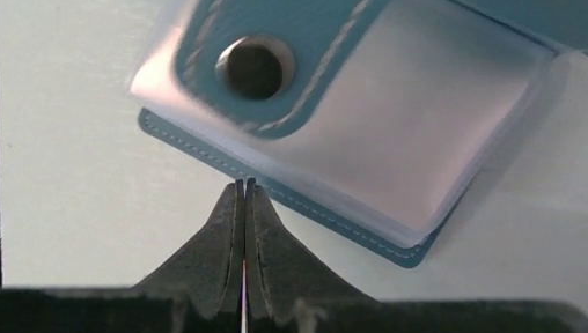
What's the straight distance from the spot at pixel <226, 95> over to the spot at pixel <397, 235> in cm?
9.4
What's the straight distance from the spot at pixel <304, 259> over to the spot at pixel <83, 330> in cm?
6.2
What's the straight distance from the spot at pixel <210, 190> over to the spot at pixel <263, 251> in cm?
8.7
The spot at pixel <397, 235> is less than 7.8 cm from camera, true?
No.
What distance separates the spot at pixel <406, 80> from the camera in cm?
14.2
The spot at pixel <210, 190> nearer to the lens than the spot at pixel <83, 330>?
No.
